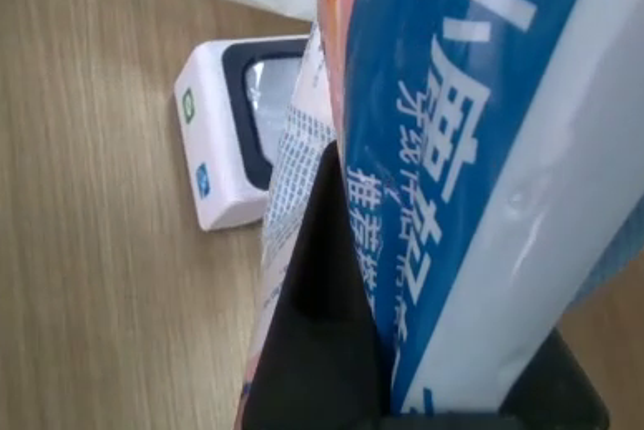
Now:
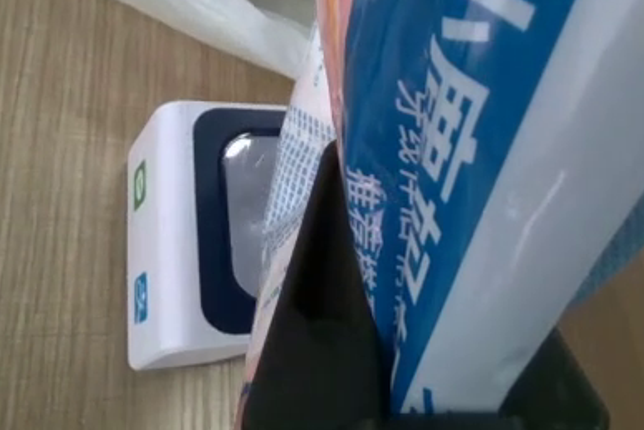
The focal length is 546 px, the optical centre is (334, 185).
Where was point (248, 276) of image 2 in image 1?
[273, 154]
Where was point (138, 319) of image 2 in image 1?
[203, 195]
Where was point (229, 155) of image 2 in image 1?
[249, 75]
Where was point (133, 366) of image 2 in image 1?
[203, 228]
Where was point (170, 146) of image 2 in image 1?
[206, 75]
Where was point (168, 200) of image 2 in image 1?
[212, 110]
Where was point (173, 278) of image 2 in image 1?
[224, 160]
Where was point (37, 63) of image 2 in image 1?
[97, 29]
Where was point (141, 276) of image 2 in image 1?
[201, 166]
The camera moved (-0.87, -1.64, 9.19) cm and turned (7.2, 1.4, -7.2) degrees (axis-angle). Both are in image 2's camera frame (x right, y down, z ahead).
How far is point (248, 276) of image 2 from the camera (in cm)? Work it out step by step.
Same point in image 1: (273, 154)
Lens distortion: small
With the camera's turn undone = (273, 154) rotated by (-7.2, -1.4, 7.2) degrees = (260, 214)
Parallax in y = 214 - 276 = -62 px
Pixels from centre = 214 - 185 = 29 px
Depth = (focal length * move down - pixels from centre * move ahead) / parallax = (546 * (-1.64) - 29 * 9.19) / (-62) = (-895.44 - 266.51) / (-62) = -1161.95 / (-62) = 18.7 cm
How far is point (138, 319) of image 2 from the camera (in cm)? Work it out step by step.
Same point in image 1: (203, 195)
Lens distortion: small
With the camera's turn undone = (203, 195) rotated by (-7.2, -1.4, 7.2) degrees = (183, 247)
Parallax in y = 247 - 319 = -72 px
Pixels from centre = 247 - 185 = 62 px
Depth = (focal length * move down - pixels from centre * move ahead) / parallax = (546 * (-1.64) - 62 * 9.19) / (-72) = (-895.44 - 569.78) / (-72) = -1465.22 / (-72) = 20.4 cm
